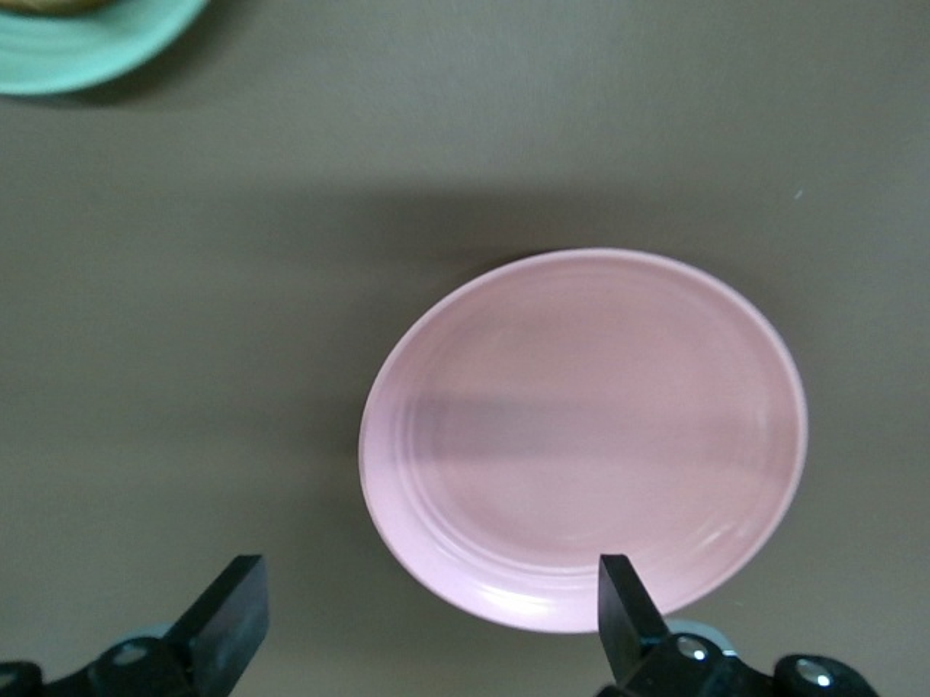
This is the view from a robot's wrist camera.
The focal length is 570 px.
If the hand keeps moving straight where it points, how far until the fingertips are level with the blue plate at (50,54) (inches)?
2.2
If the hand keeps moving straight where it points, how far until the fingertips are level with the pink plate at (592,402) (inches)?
4.2
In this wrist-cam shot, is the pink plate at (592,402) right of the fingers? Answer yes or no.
Yes.
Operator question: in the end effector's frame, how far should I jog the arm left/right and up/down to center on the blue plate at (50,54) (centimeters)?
14.5 left; 16.9 up
